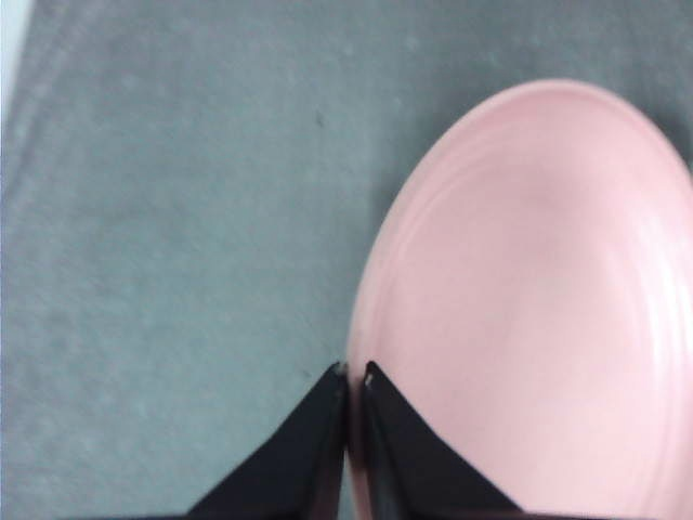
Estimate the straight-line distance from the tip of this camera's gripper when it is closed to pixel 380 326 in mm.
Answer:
28

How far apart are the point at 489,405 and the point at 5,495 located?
449 millimetres

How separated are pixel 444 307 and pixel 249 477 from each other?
107mm

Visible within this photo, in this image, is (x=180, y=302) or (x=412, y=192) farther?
(x=180, y=302)

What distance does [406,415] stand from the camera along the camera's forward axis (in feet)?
0.31

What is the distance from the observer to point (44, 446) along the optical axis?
42.9 centimetres

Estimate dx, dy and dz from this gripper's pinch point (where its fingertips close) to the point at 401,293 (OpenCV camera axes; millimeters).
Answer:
(14, -19, 36)

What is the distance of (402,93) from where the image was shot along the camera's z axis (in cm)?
49.0

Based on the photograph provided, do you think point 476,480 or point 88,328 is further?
point 88,328

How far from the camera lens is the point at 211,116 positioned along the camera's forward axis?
509mm

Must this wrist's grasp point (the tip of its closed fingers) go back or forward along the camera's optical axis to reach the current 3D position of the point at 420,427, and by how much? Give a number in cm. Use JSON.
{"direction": "back", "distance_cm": 3.4}

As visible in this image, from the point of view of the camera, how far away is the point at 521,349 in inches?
7.37

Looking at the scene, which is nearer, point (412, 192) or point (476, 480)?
point (476, 480)

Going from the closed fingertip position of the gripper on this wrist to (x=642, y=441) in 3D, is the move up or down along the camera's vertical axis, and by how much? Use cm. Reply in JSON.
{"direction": "down", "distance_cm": 4.6}

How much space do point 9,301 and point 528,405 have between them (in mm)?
492

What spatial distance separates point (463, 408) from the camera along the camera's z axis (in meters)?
0.17

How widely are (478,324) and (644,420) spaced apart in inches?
3.68

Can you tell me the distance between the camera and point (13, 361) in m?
0.46

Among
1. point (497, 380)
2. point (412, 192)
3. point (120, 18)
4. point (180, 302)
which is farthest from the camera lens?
point (120, 18)

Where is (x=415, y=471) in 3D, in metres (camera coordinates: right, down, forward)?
(0.009, 0.033, 0.076)

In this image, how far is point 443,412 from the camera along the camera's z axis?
0.552 feet

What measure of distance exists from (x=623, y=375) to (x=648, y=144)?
0.10m

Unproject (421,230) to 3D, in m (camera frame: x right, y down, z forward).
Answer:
(0.022, -0.010, 0.164)

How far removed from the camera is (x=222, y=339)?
439 millimetres

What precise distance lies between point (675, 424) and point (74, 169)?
546mm

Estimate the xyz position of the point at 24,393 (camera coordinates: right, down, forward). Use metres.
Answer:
(-0.298, 0.120, 0.445)

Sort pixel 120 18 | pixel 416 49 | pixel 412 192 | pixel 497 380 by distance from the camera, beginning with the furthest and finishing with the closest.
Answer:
pixel 120 18, pixel 416 49, pixel 497 380, pixel 412 192
